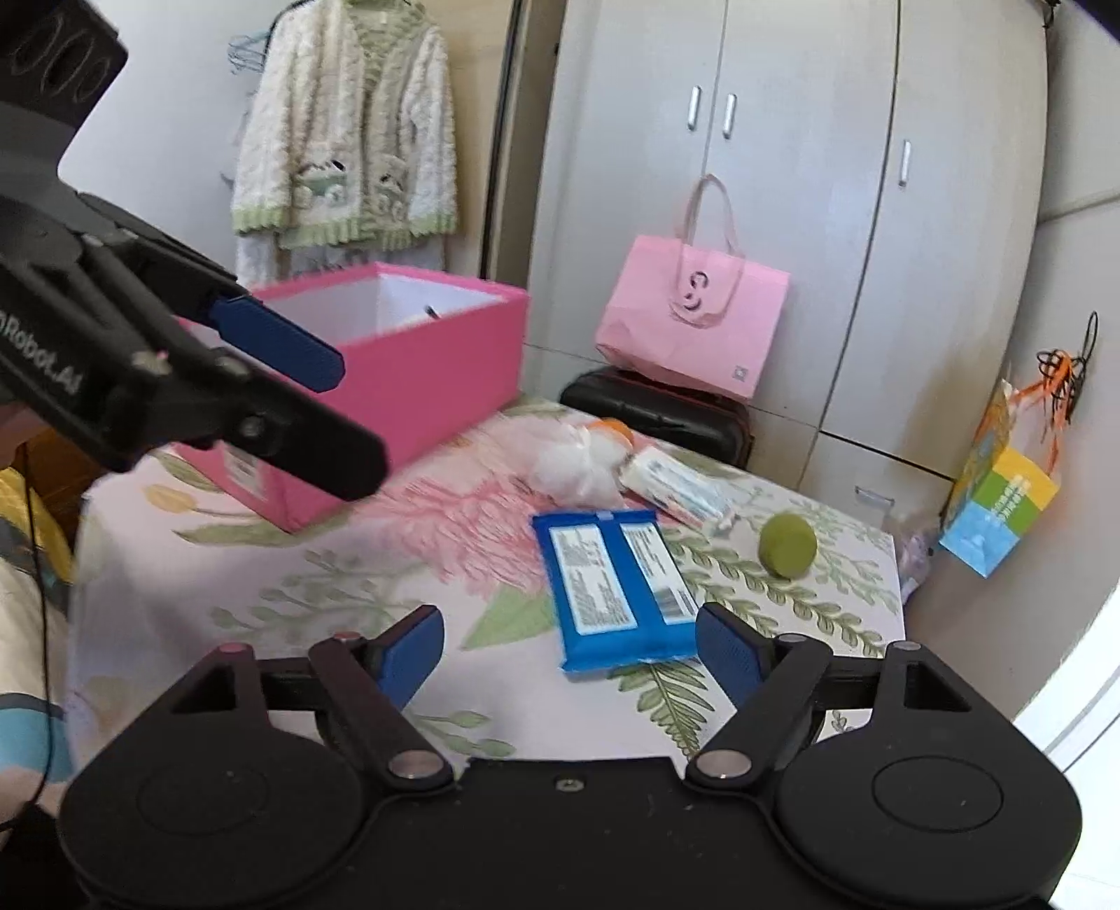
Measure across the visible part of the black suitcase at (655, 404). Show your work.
Physical span ≈ 34.9 cm
Endpoints: (579, 377), (752, 440)
Span in pixels = √((752 − 579)² + (440 − 377)²) = 184 px
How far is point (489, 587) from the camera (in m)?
0.29
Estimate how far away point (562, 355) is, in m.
1.17
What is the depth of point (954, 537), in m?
0.61
